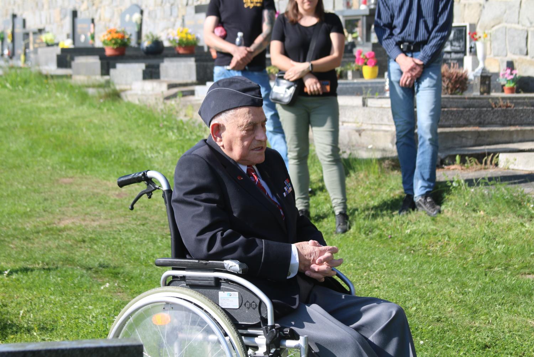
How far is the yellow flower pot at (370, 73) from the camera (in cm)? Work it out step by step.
Edge pixels: (362, 72), (378, 72)
Actual span ≈ 29.0 cm
Apparent span = 378 − 362 = 16 px
Focal length ≈ 660 px
Distance from the camera = focal length × actual span / apparent span = 660 × 29.0 / 16 = 1196.2 cm
